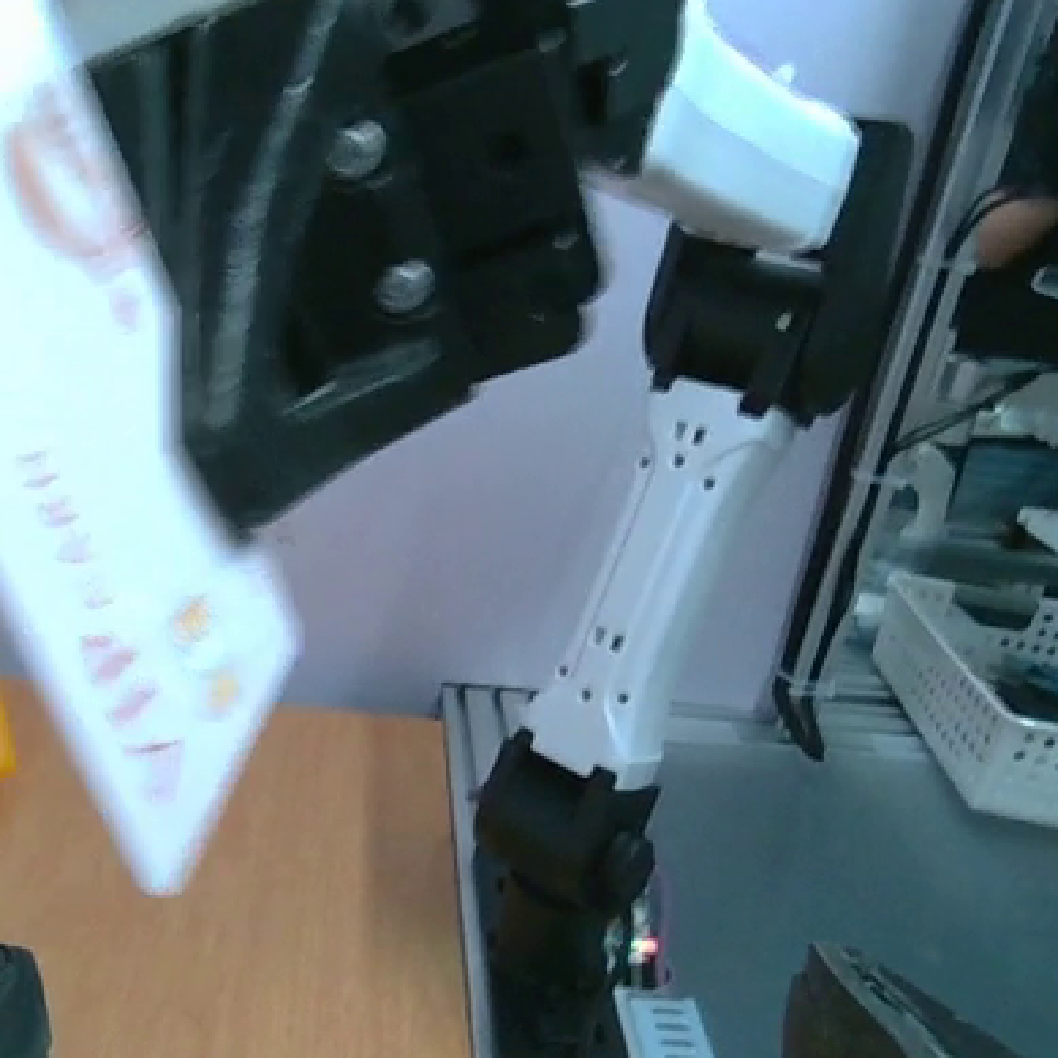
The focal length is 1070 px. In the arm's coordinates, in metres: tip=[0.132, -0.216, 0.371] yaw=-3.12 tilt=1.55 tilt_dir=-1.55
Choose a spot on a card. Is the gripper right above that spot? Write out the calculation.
Card: at (58, 450)
Spot straight below the gripper: below the image
Offset right in the image ≈ -0.035 m
Offset up in the image ≈ 0.015 m
Image right, in the arm's axes = (cos(yaw), sin(yaw)) = (cos(-3.12), sin(-3.12)) = (-1.000, -0.022)
Image up, in the arm's axes = (-sin(yaw), cos(yaw)) = (0.022, -1.000)
Move = offset right · image right + offset up · image up = -0.035 · (-1.000, -0.022) + 0.015 · (0.022, -1.000) = (0.035, -0.014) m
Goal = tip + move = (0.132, -0.216) + (0.035, -0.014) = (0.167, -0.230) m
Length of the move = √(0.035² + (-0.014)²) = 0.038 m
Lined up (within 0.02 m)? 0.038 ≥ 0.02, so no
